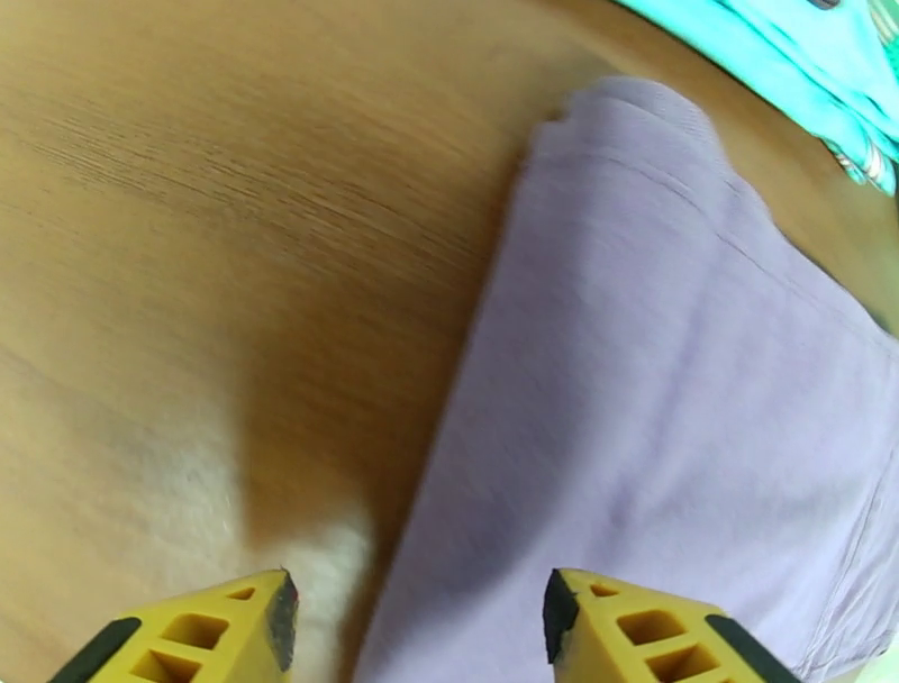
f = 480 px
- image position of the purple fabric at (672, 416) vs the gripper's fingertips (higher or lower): higher
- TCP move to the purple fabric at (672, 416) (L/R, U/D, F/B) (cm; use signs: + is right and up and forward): (6.9, 1.1, 4.4)
